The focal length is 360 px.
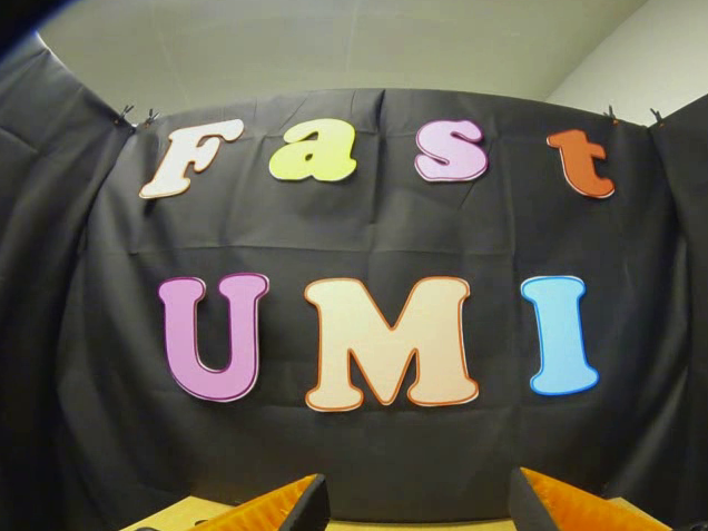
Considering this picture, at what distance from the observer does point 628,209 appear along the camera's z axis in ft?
2.329

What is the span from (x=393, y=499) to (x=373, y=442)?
148mm

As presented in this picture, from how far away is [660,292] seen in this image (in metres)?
0.624

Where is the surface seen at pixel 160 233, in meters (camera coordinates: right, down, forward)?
(-0.500, -0.112, 0.826)

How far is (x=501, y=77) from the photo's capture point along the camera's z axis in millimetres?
1840

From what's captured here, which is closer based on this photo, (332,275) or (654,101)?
(332,275)

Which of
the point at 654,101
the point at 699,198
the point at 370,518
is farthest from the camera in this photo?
the point at 654,101

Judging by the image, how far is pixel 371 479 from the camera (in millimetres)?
581

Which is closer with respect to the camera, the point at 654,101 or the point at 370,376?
the point at 370,376

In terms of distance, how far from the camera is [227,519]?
0.087m

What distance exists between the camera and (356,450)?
0.604 meters

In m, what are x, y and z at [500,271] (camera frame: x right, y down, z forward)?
(0.304, 0.007, 0.702)

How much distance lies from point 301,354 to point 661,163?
1.193m

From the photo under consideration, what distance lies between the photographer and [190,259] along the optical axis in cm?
78.5

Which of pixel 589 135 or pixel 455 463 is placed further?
pixel 589 135

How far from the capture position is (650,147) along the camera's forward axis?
2.492 feet

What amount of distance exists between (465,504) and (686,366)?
0.646 metres

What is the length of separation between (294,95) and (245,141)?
0.782 ft

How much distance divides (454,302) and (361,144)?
1.656ft

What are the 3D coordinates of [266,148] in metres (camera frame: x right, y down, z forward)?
(-0.240, -0.354, 0.887)

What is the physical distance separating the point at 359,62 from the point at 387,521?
256.3 centimetres

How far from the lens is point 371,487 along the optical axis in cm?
57.6

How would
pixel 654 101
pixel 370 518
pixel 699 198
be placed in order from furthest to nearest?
pixel 654 101 > pixel 699 198 > pixel 370 518
